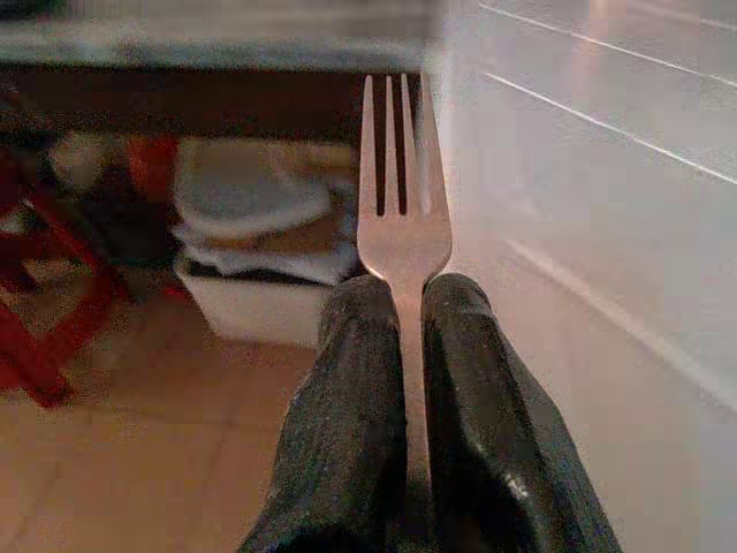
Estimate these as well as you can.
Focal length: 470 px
The surface at column 260, row 304 vs the silver metal fork seen at column 404, row 244, which is nearer the lens? Format: JSON
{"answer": "silver metal fork seen at column 404, row 244"}

How long would a straight line from the silver metal fork seen at column 404, row 244 to the surface at column 184, row 441 be? (Unit: m) Format: JSON
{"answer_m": 0.912}

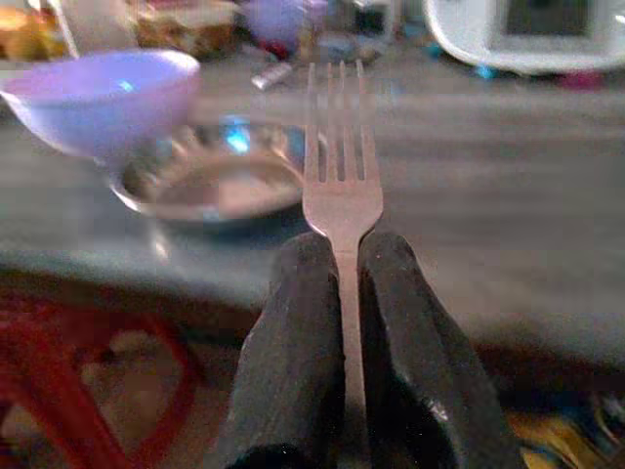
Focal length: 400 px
The silver metal fork seen at column 343, row 203 vs the surface at column 437, row 147, which is nearer the lens? Format: JSON
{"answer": "silver metal fork seen at column 343, row 203"}

How long would a straight line from the surface at column 168, row 444 to the silver metal fork seen at column 343, row 203 be? (Unit: m) Format: JSON
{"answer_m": 0.914}

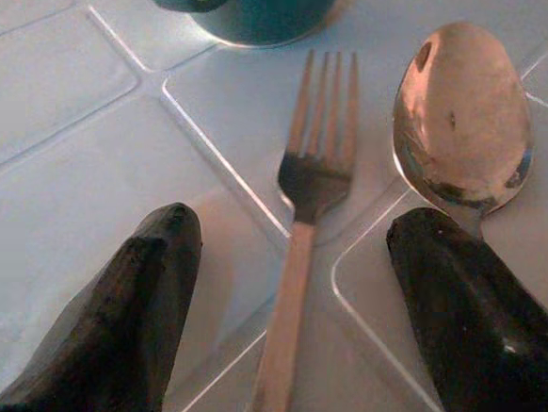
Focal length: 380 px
The steel fork seen at column 311, row 179 vs the surface at column 381, row 34, which is nearer the lens? Format: JSON
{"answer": "steel fork seen at column 311, row 179"}

How long would a straight line from the steel fork seen at column 311, row 179 to the surface at column 78, row 247 be? (Unit: m) Format: JSON
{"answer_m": 0.073}

